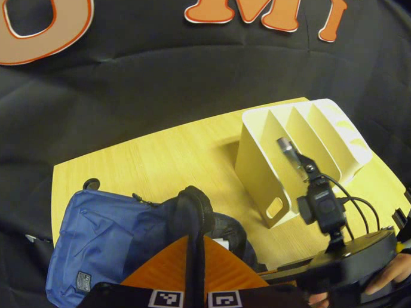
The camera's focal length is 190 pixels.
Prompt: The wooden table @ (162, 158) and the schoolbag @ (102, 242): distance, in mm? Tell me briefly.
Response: Between the wooden table @ (162, 158) and the schoolbag @ (102, 242), the distance is 329 millimeters.

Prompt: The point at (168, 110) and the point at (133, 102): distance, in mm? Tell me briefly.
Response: Between the point at (168, 110) and the point at (133, 102), the distance is 116 millimeters.

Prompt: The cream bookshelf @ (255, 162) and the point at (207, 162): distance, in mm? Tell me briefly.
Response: Between the cream bookshelf @ (255, 162) and the point at (207, 162), the distance is 181 millimeters.

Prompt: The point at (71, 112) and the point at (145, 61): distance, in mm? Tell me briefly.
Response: Between the point at (71, 112) and the point at (145, 61), the distance is 236 millimeters.

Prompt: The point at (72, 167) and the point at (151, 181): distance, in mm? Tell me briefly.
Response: Between the point at (72, 167) and the point at (151, 181), the distance is 282 millimeters.

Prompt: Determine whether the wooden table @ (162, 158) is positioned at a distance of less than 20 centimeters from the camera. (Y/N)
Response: N.

